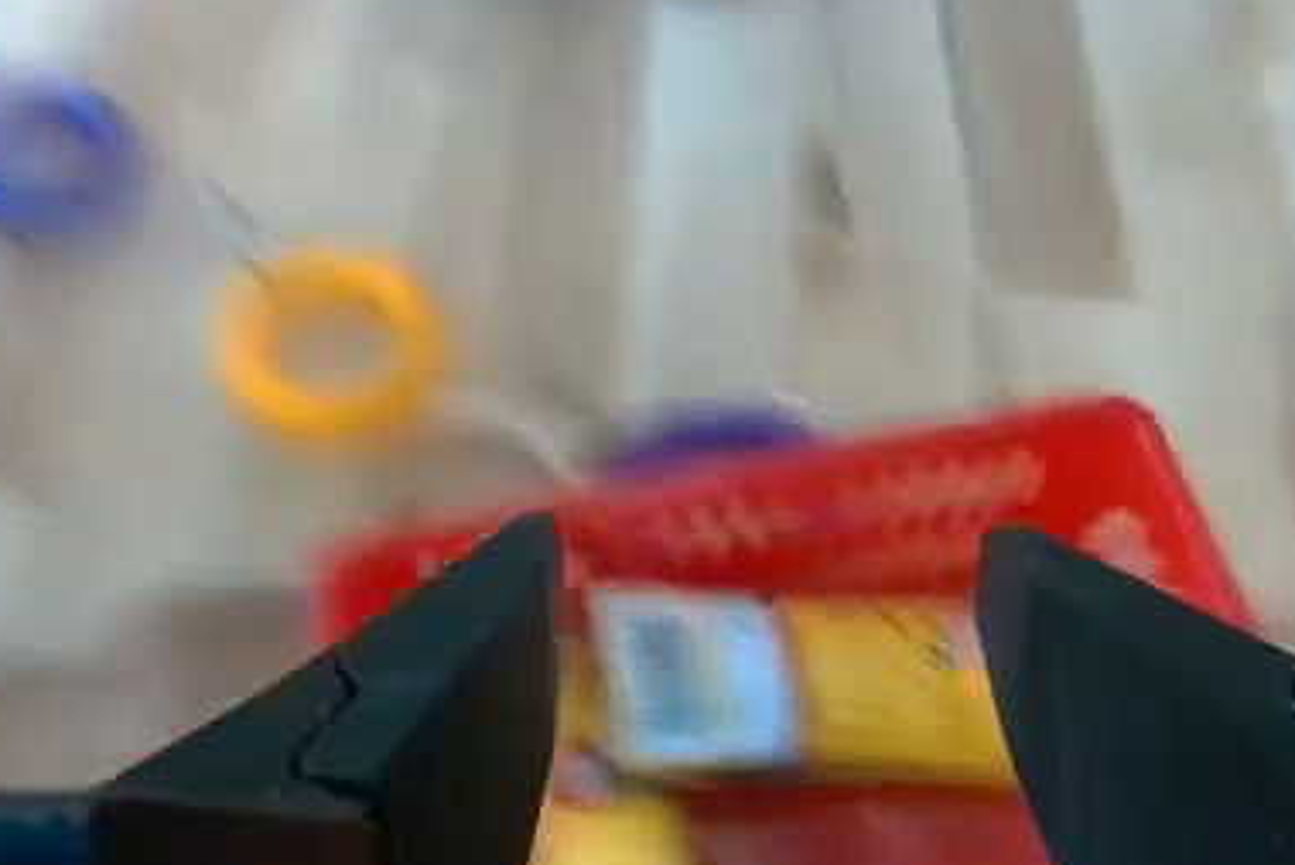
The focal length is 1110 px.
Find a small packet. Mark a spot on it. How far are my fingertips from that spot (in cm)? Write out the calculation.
Where the fingertips would meet: pixel (772, 585), depth: about 11.0 cm
Small packet: pixel (825, 688), depth: about 19.9 cm
Forward = object depth - fingertip depth = 19.9 - 11.0 = 8.9 cm
Right of the fingertips: about 1.8 cm
Down from the fingertips: about 3.4 cm
Distance = sqrt(forward^2 + right^2 + down^2) = sqrt(8.9^2 + 1.8^2 + 3.4^2) = 9.7 cm
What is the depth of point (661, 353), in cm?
27.4
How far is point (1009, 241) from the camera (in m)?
0.295
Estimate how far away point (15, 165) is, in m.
0.290
